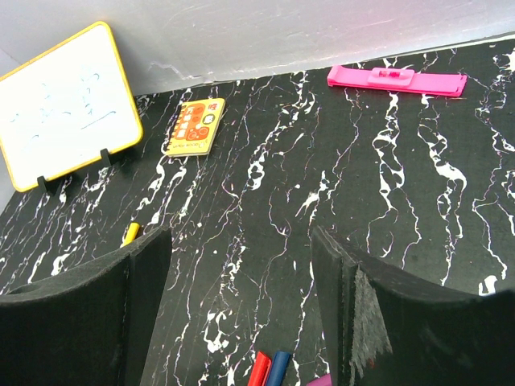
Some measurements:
<question>Is the yellow-capped pen at x=134, y=227 to the right of the red cap at x=263, y=363 or to the left of it, in the image?</question>
<answer>Left</answer>
<question>versus the yellow-capped pen at x=134, y=227, is the red cap at x=263, y=363 farther or closer in camera depth?</question>
<answer>Closer</answer>
